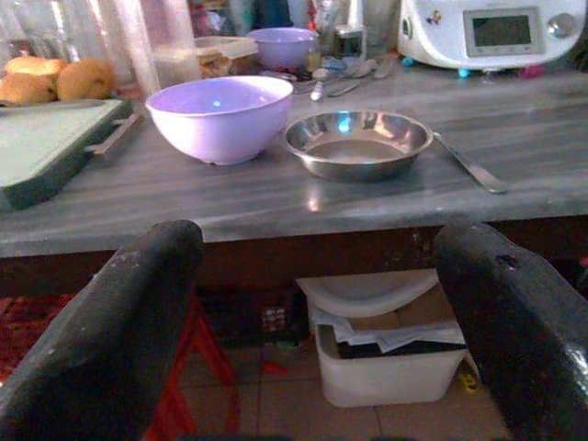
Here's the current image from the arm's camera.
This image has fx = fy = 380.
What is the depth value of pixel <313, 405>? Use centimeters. 88.3 centimeters or so.
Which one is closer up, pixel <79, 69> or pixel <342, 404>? Closer: pixel <79, 69>
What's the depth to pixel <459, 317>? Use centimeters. It's roughly 9.1 centimeters from the lens.
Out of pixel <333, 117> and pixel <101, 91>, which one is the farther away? Probably pixel <101, 91>.
